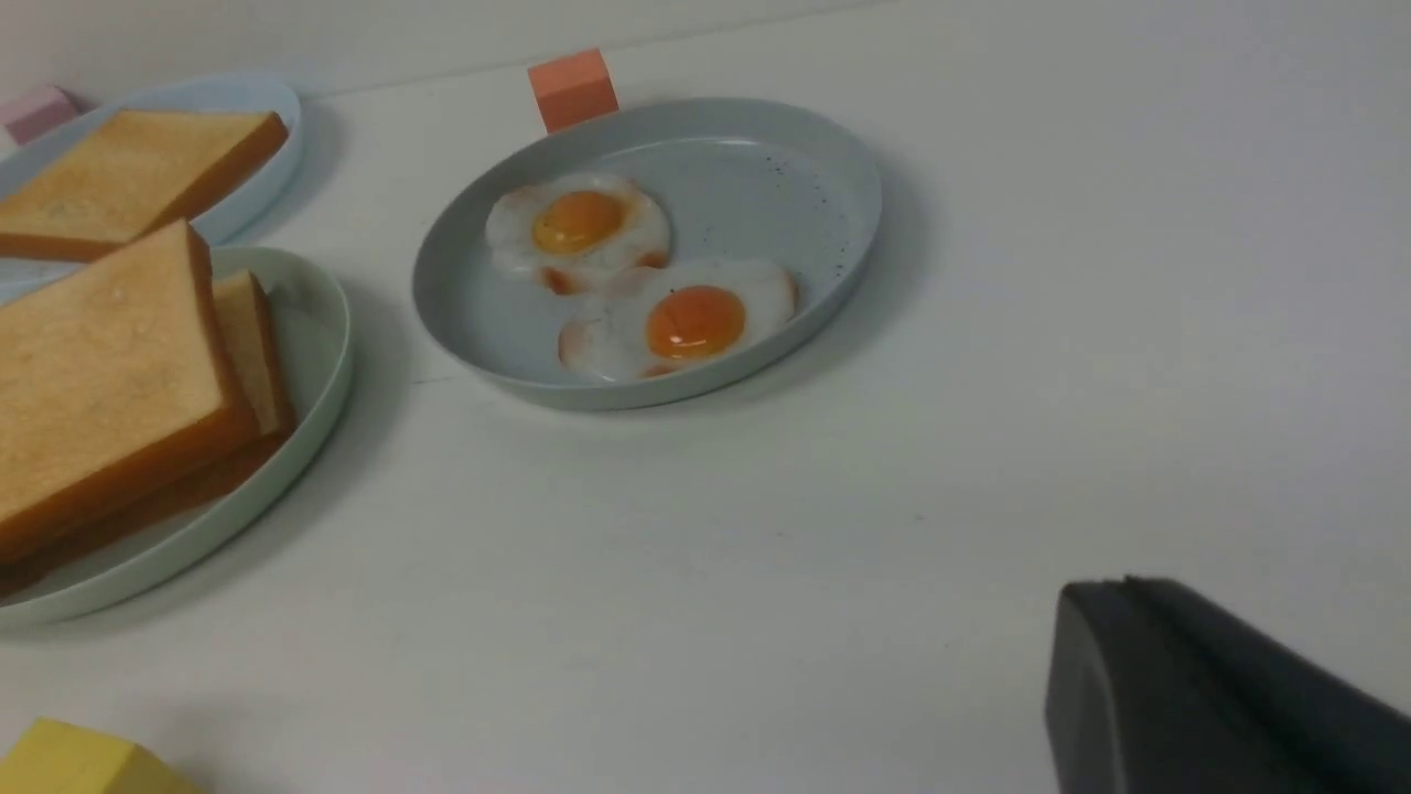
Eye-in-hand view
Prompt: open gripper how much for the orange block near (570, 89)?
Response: Around 3.5 centimeters

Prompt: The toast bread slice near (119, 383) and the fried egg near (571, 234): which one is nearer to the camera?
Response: The toast bread slice

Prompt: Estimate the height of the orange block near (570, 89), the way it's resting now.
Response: Around 3.8 centimeters

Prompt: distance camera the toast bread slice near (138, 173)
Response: Around 51.0 centimeters

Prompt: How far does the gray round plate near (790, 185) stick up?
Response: Around 1.7 centimeters

